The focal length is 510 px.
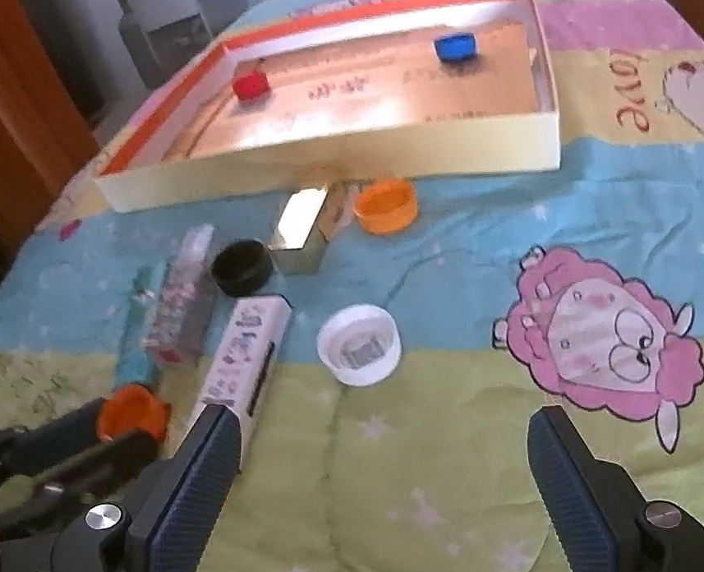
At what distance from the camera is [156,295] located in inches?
9.73

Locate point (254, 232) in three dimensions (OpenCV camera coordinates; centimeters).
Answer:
(-5.3, -2.8, 27.0)

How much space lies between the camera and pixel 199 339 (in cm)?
22.7

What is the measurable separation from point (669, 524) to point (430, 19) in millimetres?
429

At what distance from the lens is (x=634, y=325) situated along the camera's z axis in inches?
6.63

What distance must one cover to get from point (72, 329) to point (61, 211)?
0.531 feet

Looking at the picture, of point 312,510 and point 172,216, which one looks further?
point 172,216

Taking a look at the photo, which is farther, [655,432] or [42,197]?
[42,197]

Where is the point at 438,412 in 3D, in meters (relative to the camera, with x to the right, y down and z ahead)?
(0.030, 0.044, 0.171)

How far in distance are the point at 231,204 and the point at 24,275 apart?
0.183m

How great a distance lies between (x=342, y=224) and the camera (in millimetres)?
254

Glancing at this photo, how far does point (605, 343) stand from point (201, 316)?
0.176m

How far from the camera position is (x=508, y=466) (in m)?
0.151

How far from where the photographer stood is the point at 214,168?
28.7cm

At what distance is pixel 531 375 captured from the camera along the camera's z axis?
17.0 centimetres

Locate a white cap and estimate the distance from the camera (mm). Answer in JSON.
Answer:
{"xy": [359, 346], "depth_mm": 190}

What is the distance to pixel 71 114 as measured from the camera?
41.0cm

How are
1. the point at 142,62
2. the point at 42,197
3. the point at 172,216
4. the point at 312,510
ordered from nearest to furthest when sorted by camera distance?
the point at 312,510, the point at 172,216, the point at 42,197, the point at 142,62
